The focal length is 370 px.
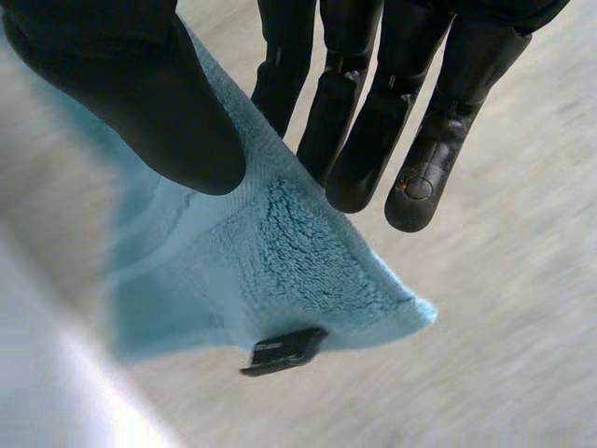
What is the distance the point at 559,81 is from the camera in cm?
59.1

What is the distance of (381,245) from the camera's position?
585 millimetres

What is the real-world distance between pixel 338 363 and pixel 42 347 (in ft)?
1.349

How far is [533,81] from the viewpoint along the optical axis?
1.934 ft

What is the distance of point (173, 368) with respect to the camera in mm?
571

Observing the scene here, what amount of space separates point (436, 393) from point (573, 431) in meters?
0.234

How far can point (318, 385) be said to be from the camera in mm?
580

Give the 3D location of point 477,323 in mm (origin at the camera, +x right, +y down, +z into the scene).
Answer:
(293, 165, 589)

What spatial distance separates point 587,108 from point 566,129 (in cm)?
4.8

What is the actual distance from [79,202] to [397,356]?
1.823 ft

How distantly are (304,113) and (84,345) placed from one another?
1.551ft

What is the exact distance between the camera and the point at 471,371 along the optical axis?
589 mm

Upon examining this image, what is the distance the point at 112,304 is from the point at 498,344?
61.7 centimetres

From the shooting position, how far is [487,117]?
0.589 metres

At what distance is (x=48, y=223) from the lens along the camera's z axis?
0.565 m

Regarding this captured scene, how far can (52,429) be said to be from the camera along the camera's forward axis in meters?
0.402

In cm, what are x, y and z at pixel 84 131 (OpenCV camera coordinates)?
(-32.8, -14.0, 56.7)

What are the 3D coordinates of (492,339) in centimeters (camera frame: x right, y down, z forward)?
(32.0, 19.1, 59.0)
